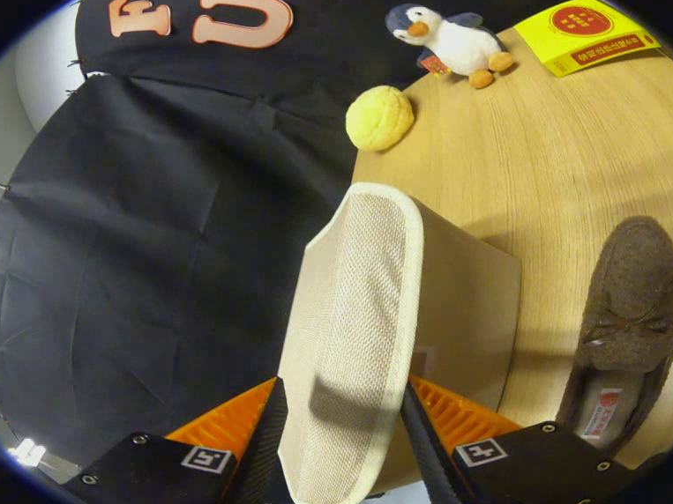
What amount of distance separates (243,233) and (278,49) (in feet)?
2.318

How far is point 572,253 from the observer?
21.4 centimetres

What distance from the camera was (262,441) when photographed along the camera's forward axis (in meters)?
0.080

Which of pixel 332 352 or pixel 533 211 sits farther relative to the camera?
pixel 533 211

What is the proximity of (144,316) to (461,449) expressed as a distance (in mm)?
977

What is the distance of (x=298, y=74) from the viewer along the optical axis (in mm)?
782

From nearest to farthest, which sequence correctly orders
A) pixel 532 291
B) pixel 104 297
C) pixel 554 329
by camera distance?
pixel 554 329 < pixel 532 291 < pixel 104 297

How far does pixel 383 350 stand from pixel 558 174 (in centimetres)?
30.2

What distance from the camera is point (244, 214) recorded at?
0.939 metres

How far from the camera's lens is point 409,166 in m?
0.525

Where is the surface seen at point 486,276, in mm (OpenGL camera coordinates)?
(124, -22, -215)

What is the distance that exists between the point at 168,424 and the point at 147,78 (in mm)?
1464

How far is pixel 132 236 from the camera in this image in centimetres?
77.7

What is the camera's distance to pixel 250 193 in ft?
3.122

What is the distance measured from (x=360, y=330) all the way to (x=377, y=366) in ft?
0.070

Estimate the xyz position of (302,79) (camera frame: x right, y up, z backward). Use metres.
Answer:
(-0.116, 0.670, -0.809)

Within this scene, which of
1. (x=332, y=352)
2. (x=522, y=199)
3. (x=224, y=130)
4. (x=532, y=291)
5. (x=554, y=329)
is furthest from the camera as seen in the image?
(x=224, y=130)

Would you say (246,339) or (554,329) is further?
(246,339)

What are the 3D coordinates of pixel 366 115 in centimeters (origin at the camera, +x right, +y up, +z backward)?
(6.0, 31.8, -52.5)

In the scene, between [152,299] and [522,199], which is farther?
[152,299]

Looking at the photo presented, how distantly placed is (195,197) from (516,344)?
3.163 feet

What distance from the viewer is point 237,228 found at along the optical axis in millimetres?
927

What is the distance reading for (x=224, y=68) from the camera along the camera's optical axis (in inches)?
29.04
